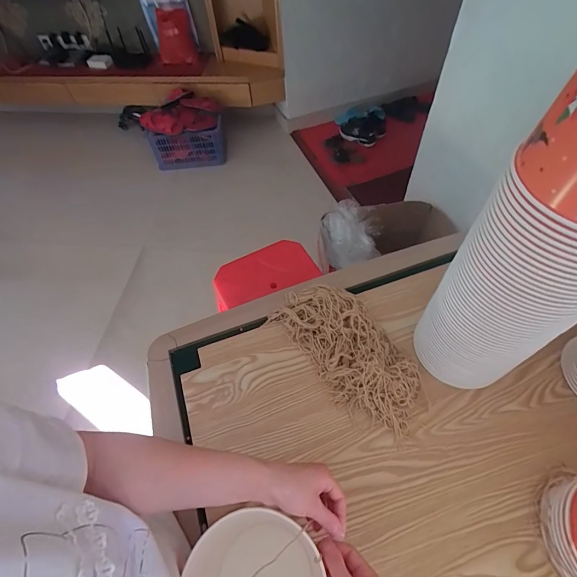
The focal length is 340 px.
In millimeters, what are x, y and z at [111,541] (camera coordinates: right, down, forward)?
(-147, 211, 286)

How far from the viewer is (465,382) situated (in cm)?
59.0

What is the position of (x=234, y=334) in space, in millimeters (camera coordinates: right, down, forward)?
(-110, 93, 702)

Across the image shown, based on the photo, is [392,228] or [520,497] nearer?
[520,497]

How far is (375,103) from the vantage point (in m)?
2.250

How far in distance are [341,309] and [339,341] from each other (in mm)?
62

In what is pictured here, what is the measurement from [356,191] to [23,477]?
2016 mm

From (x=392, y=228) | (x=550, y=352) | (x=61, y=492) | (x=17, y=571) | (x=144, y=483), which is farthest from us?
(x=392, y=228)

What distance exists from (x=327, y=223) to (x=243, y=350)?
57.7 cm

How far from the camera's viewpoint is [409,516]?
51.4 centimetres

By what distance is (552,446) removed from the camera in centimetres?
55.0

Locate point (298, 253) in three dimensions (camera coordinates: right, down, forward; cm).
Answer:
(3.2, -11.0, 108.5)

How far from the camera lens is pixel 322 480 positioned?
0.425 metres

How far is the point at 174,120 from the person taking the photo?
2.065 meters

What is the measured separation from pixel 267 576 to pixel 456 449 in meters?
0.343

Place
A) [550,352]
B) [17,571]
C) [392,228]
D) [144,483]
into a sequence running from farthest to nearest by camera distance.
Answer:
1. [392,228]
2. [550,352]
3. [144,483]
4. [17,571]

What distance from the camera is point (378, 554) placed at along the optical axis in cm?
49.1

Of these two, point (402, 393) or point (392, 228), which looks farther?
point (392, 228)

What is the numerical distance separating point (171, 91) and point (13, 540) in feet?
8.537

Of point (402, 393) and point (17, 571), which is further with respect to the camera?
point (402, 393)

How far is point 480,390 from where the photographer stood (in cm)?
60.6

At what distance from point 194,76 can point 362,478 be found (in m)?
2.390

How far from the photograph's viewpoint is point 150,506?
0.372m
